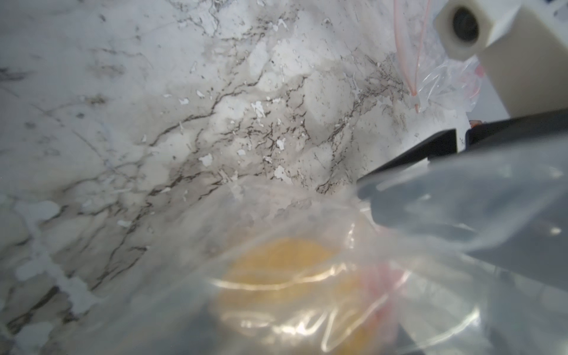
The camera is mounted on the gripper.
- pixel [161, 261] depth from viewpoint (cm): 9
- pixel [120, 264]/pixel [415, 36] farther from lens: pixel [415, 36]
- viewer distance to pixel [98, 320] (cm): 8
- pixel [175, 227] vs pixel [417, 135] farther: pixel [417, 135]
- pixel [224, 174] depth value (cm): 11
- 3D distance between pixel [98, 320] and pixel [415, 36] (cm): 45
